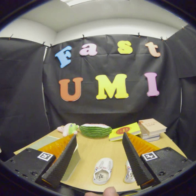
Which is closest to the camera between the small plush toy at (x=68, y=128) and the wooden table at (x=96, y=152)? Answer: It looks like the wooden table is nearer.
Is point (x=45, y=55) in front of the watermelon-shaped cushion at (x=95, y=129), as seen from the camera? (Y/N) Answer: N.
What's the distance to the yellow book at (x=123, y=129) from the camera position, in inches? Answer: Roughly 27.9 in.
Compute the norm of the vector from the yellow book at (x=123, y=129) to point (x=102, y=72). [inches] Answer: Best guess: 28.2 in.
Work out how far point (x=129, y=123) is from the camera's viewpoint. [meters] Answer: The depth is 0.917 m.
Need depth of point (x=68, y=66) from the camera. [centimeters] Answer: 99.8 cm.
